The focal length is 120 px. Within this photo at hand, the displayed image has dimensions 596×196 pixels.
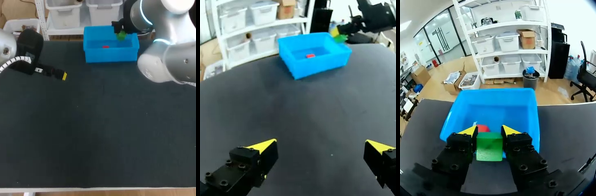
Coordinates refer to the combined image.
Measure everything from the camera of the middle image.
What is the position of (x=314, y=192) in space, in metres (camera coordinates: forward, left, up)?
(0.189, -0.022, -0.193)

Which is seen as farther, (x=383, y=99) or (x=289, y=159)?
(x=383, y=99)

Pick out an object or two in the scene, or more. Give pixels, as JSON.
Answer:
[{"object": "box", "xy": [315, 55]}]

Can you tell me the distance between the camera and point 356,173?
208 millimetres

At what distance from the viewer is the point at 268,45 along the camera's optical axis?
1.421m

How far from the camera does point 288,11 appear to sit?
1.146 meters

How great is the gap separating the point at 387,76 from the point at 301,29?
152.5 centimetres

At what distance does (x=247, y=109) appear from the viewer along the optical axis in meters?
0.305

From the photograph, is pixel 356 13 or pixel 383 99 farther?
pixel 356 13

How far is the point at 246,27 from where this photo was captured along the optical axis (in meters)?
1.062

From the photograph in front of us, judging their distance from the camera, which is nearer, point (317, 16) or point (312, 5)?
point (312, 5)

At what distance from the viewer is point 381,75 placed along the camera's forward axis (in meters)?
0.424

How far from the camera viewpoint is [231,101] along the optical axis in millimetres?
316

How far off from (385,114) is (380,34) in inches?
63.45

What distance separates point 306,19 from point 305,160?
1.547 m

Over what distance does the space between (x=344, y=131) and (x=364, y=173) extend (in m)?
0.120

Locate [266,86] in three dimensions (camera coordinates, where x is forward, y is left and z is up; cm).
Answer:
(35.3, 9.4, 3.3)

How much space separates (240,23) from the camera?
3.292ft
